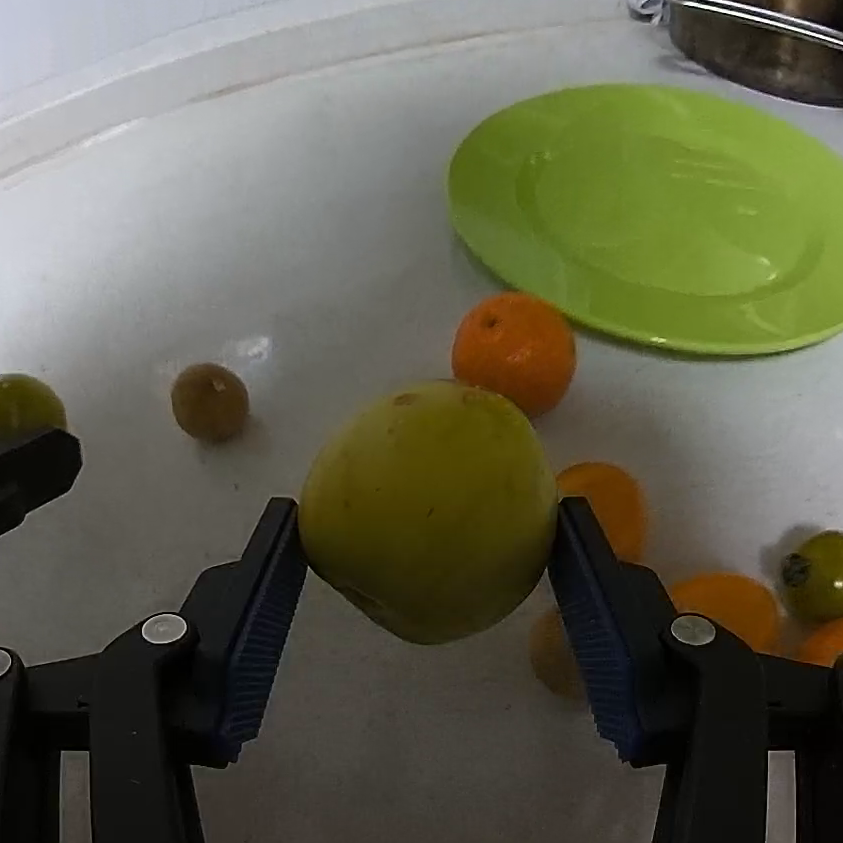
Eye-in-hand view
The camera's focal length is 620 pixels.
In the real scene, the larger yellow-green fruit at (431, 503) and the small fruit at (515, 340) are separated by 4.0 inches, point to point.
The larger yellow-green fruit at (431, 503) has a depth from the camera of 3.9 inches.
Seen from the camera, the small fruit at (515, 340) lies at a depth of 7.6 inches.
